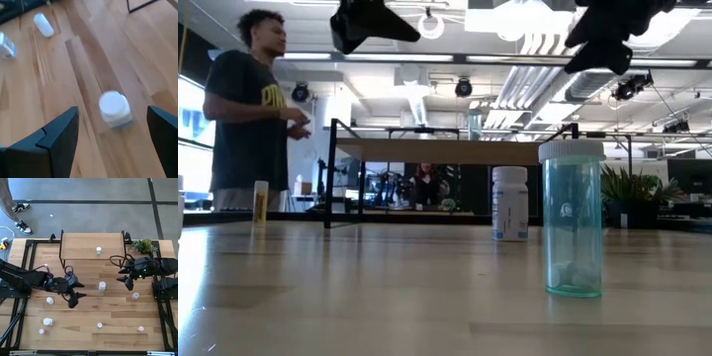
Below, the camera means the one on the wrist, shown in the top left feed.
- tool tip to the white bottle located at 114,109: 150 millimetres.
